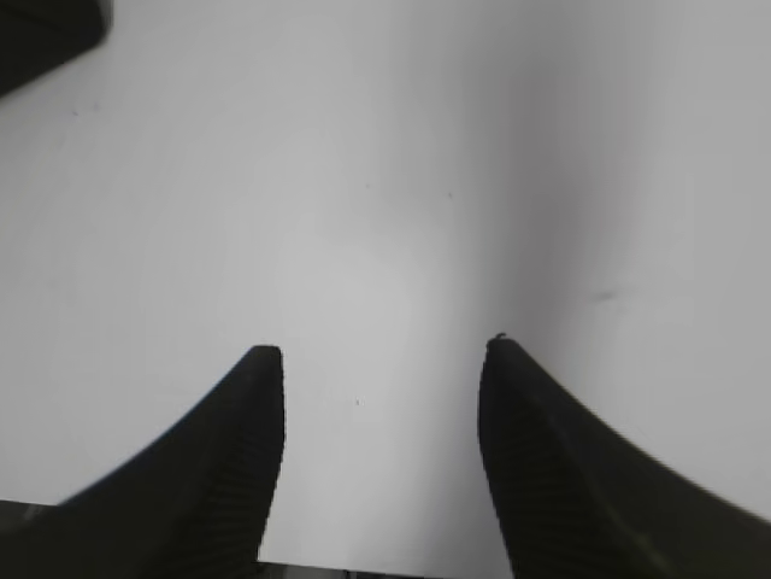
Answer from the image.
Query: What is the full left/right, up/down, forward/back move of the jaws toward the bag at pixel x=42, y=29?
A. 5.3in to the left, 2.4in down, 6.5in forward
B. 5.3in to the right, 2.4in down, 6.5in forward
C. 5.3in to the left, 2.4in up, 6.5in forward
D. 5.3in to the right, 2.4in up, 6.5in forward
Result: C
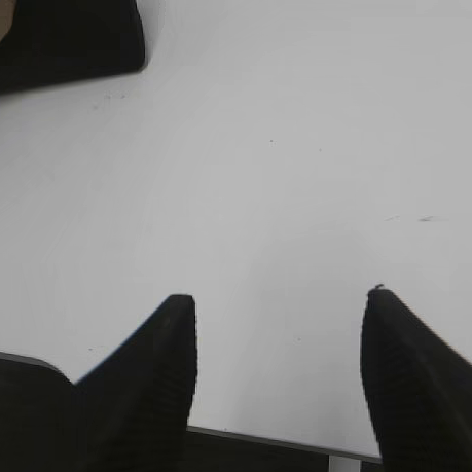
Query: What is the full left/right, up/down, forward/back move of the jaws toward the bag at pixel x=49, y=42?
A. 7.1in to the left, 1.6in down, 13.4in forward
B. 7.1in to the left, 1.6in up, 13.4in forward
C. 7.1in to the right, 1.6in down, 13.4in forward
D. 7.1in to the right, 1.6in up, 13.4in forward
Result: B
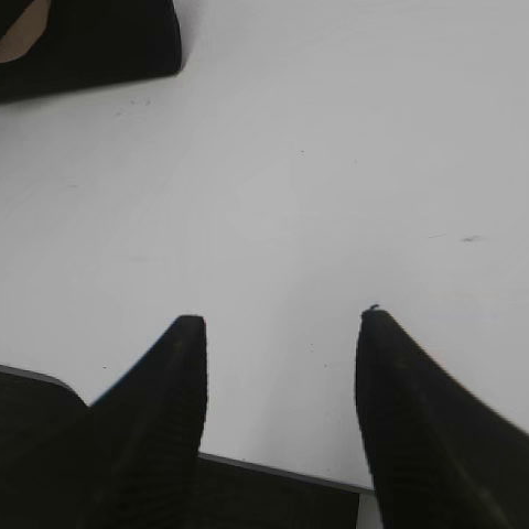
Query: What is the full left/right, up/down, forward/back move of the jaws toward the tan strap at pixel x=8, y=51?
A. 7.8in to the left, 1.4in up, 13.0in forward
B. 7.8in to the left, 1.4in down, 13.0in forward
C. 7.8in to the right, 1.4in down, 13.0in forward
D. 7.8in to the right, 1.4in up, 13.0in forward
Result: A
